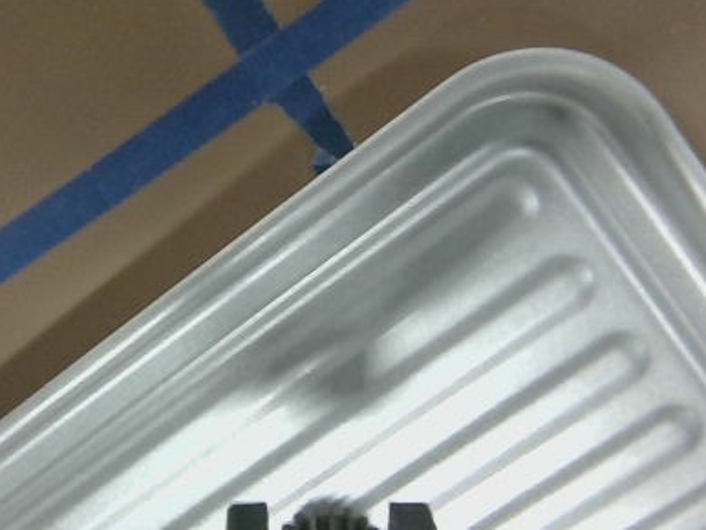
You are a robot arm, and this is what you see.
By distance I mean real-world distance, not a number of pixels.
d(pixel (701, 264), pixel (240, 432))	0.102 meters
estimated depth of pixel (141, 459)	0.187 meters
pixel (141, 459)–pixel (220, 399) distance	0.023 meters
